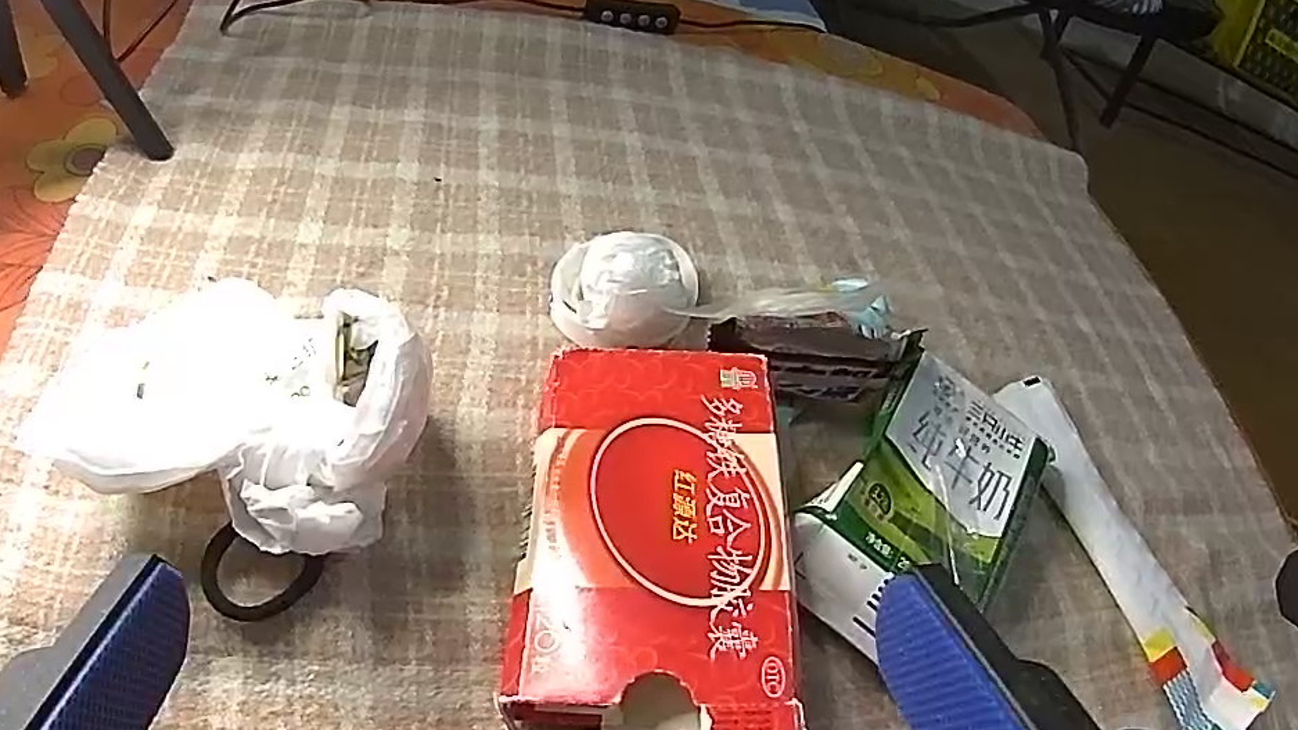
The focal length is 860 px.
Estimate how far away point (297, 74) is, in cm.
43.8
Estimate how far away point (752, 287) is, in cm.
38.0
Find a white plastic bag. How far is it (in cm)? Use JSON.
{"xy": [244, 406], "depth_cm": 23.6}
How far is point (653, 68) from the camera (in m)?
0.507
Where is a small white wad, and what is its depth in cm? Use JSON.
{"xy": [622, 281], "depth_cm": 31.3}
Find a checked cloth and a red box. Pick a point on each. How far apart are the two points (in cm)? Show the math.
Checked cloth: at (468, 146), depth ≈ 41.5 cm
Red box: at (658, 546), depth ≈ 24.1 cm
Gap in the image plane ≈ 16.7 cm
Depth gap = 41.5 − 24.1 = 17.4 cm
Distance = √(gap in the image plane² + depth gap²) = √(16.7² + 17.4²) = 24.1 cm
